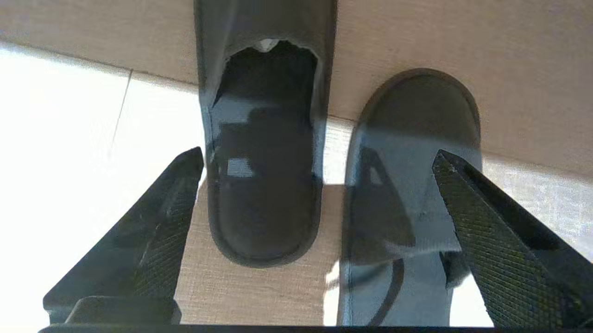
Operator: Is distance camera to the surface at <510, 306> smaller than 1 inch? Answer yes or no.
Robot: No.
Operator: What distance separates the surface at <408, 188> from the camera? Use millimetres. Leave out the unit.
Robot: 240
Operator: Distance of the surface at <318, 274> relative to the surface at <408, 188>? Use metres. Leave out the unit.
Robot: 0.099
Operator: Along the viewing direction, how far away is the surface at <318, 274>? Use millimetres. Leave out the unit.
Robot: 228
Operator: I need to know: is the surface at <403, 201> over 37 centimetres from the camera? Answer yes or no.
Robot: No.
